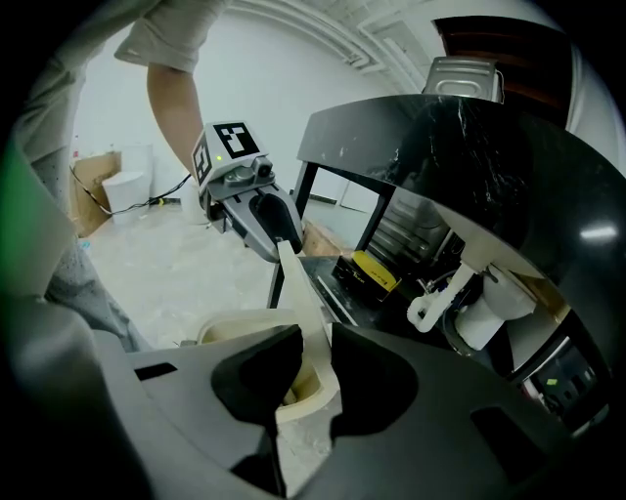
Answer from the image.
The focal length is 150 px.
Quick one: the yellow box seen at (377, 274) or the spot at pixel (278, 176), which is farther out from the camera? Tell me briefly. The spot at pixel (278, 176) is the more distant one.
Taking depth into account, what's the distance between the yellow box seen at (377, 274) and the spot at pixel (246, 263)? Tell me briefly. Somewhere around 32.9 inches.
Would the spot at pixel (246, 263) be more than 73 inches from the camera in this shot? Nope.
what's the real distance the spot at pixel (305, 152) to the spot at pixel (278, 176)
Tell me briefly. Around 71.3 inches, point to point.
Now determine: the spot at pixel (309, 152) or the spot at pixel (324, 230), which is farther from the camera? Tell me briefly. The spot at pixel (324, 230), I'd say.
Is the gap between the camera and the spot at pixel (305, 152) smaller than 30 inches? Yep.
